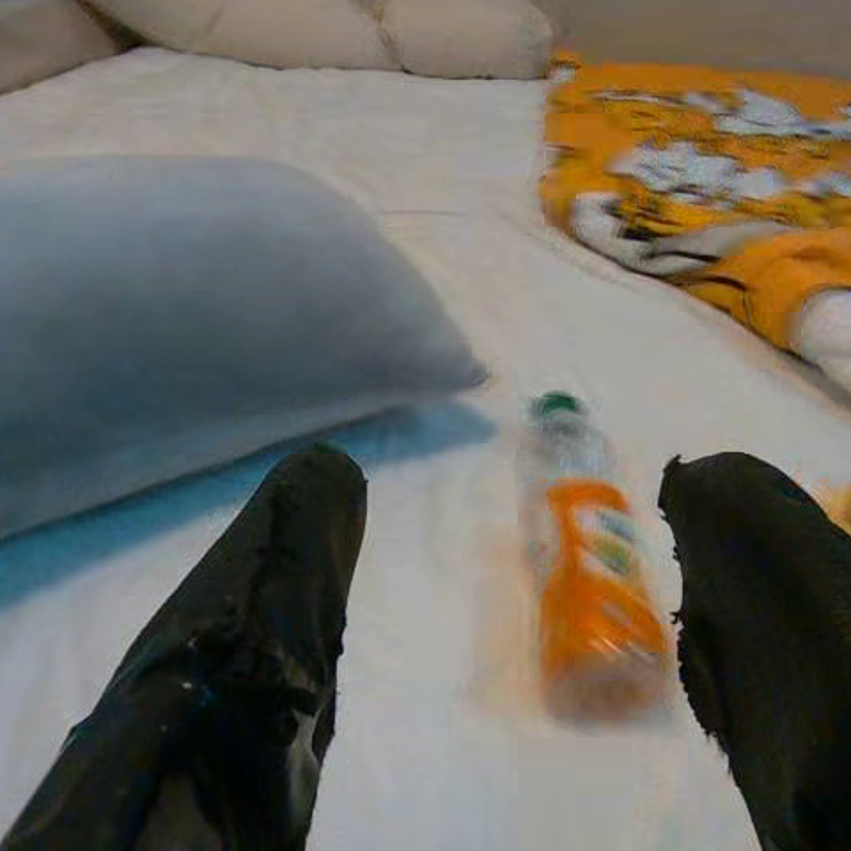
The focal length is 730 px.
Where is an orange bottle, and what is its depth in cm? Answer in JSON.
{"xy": [600, 628], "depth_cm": 28.8}
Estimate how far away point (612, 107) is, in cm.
97.2
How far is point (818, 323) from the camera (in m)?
0.508
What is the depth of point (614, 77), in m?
1.087
